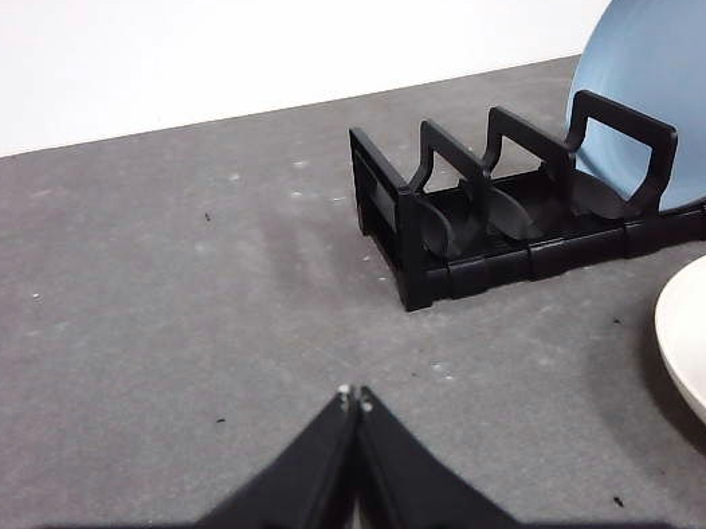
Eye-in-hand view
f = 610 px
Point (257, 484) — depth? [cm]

About 8.8 cm.

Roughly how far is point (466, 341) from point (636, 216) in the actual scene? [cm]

About 14.6 cm.

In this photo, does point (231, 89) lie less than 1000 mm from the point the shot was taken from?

Yes.

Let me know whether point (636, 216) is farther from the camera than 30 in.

No.

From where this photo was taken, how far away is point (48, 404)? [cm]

About 32.5 cm.

